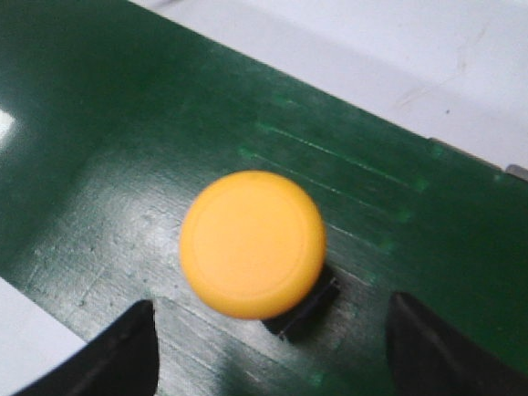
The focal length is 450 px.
Tell me if the tool tip is pointed at the yellow button with no more than 3.9 centimeters of miss. Return JSON.
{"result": true}
How far must you still advance to be level with the yellow button? Measure in cm. Return JSON.
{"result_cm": 1.2}
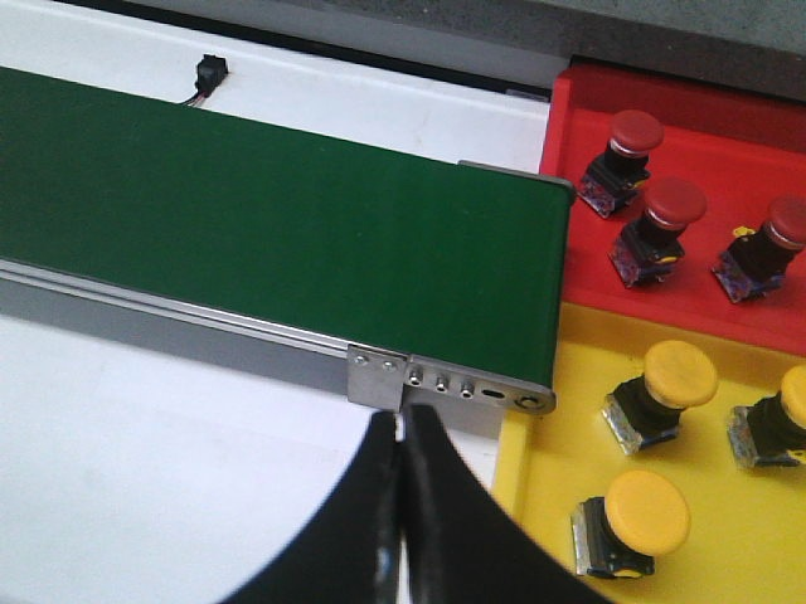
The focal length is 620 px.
How far must you still advance to be level with the yellow button at pixel (645, 506)? Measure in cm. Return JSON.
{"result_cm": 13.3}
